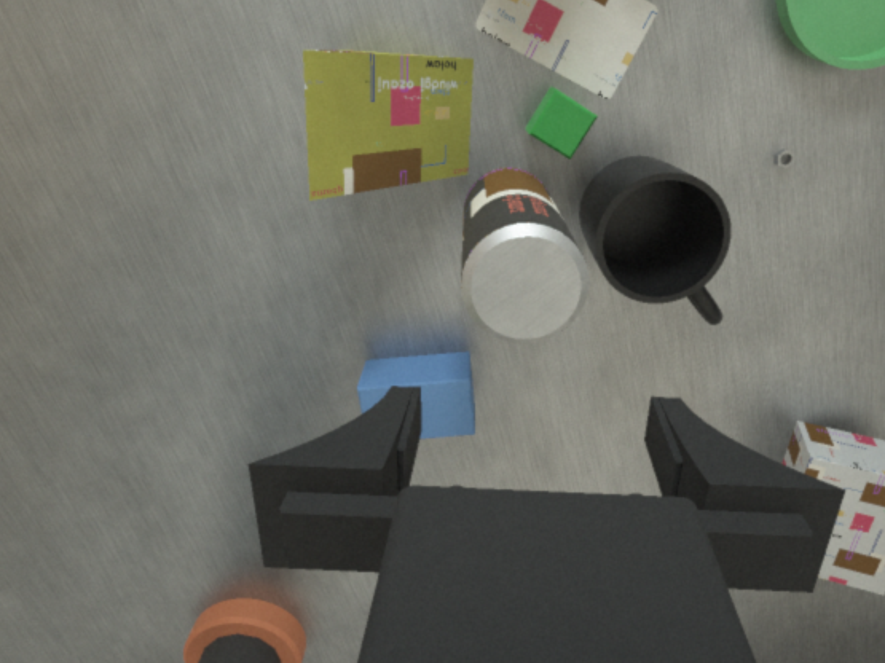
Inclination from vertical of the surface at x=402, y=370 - 0°
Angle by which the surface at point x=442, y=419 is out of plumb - 90°
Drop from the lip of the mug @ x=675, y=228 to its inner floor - 2 in
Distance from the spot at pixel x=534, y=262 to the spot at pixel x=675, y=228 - 6 in
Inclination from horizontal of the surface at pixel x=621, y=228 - 0°
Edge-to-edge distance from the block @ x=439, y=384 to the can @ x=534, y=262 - 3 in
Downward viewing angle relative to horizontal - 65°
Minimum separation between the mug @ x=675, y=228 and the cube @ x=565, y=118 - 1 in
